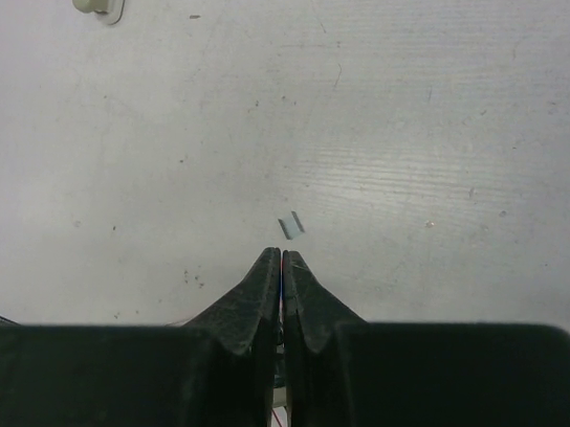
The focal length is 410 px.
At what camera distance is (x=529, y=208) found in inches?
9.38

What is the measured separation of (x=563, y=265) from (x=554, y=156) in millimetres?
63

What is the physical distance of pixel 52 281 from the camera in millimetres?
425

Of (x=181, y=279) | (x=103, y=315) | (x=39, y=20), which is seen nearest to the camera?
(x=181, y=279)

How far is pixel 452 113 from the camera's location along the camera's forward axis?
0.860ft

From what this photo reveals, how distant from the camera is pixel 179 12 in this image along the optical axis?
1.230 feet

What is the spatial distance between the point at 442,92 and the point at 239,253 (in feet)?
0.614

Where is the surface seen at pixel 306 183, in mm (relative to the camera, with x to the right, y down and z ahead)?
(16, -22, 304)

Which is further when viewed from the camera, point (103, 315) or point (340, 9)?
point (103, 315)

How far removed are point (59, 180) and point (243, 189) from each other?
231 millimetres

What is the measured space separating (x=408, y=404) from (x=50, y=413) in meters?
0.026

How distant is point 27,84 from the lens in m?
0.473

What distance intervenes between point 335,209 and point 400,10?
0.479 feet

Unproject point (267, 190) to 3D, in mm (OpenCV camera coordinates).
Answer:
(-13, -17, 319)

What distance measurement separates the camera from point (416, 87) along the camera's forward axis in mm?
274

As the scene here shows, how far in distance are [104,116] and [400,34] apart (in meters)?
0.291

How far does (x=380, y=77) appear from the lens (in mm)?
285

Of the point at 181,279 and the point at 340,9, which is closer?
the point at 340,9

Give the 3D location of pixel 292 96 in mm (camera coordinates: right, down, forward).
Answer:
(6, -90, 315)

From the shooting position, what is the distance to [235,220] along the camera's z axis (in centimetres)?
33.0

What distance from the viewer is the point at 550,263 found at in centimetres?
23.2

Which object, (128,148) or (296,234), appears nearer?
(296,234)

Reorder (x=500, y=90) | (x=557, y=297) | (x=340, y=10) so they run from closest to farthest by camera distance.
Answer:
(x=557, y=297) → (x=500, y=90) → (x=340, y=10)
